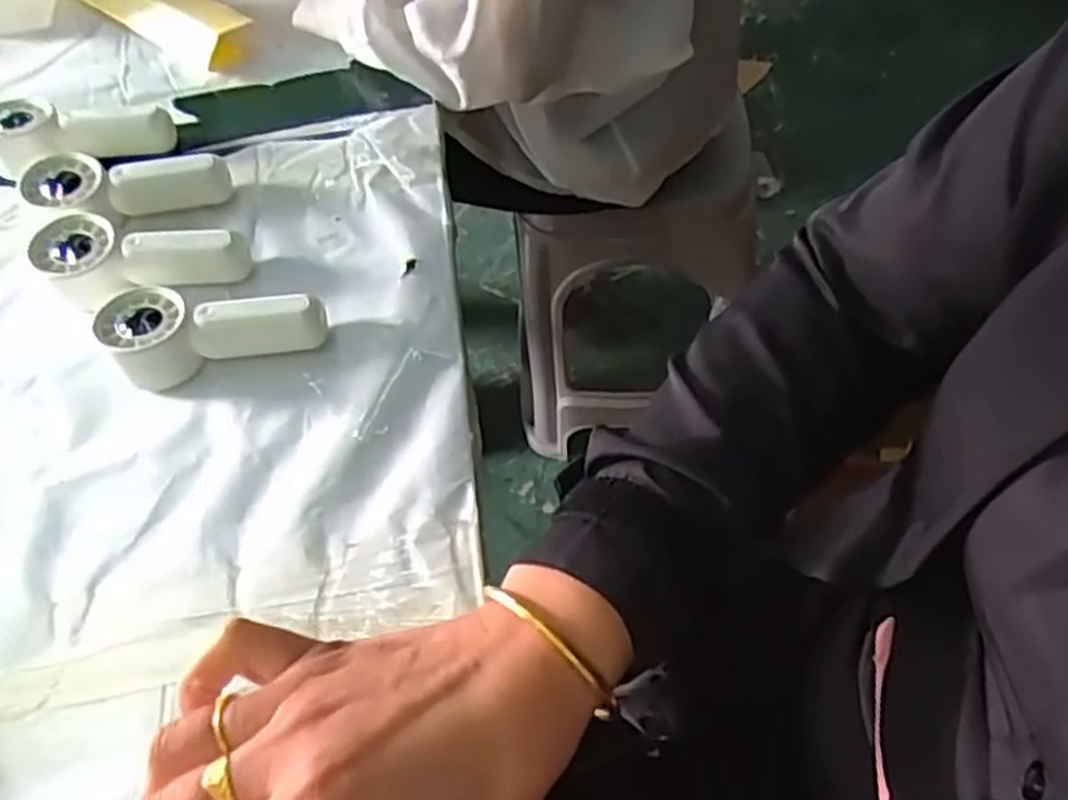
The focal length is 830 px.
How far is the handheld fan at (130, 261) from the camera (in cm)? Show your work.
Endpoints: (27, 251), (249, 276)
Actual span ~ 12.7 cm
Apparent span = sqrt((249 - 27)**2 + (276 - 251)**2) = 223 px
Depth = focal length * actual span / apparent span = 830 * 12.7 / 223 = 47.3 cm
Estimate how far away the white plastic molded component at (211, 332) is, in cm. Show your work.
Endpoints: (92, 330), (329, 330)
Actual span ~ 12.5 cm
Apparent span = 329 - 92 = 237 px
Depth = focal length * actual span / apparent span = 830 * 12.5 / 237 = 43.8 cm
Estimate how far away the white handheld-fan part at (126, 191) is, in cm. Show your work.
Endpoints: (16, 187), (234, 187)
Actual span ~ 13.2 cm
Apparent span = 234 - 16 = 218 px
Depth = focal length * actual span / apparent span = 830 * 13.2 / 218 = 50.3 cm
